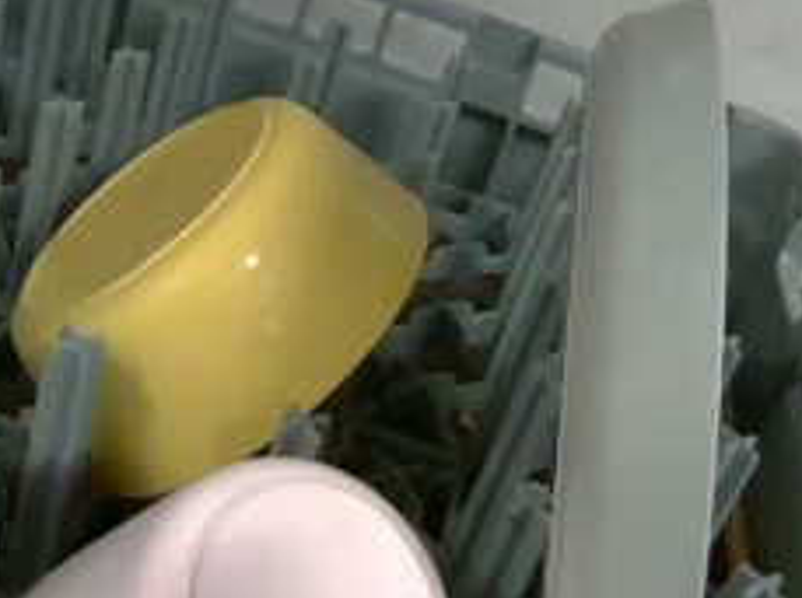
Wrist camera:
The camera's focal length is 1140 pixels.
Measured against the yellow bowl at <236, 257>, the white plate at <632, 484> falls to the right in the image.
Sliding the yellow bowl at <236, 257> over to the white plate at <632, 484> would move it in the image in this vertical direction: down.
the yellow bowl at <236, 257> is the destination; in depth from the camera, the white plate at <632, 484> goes farther
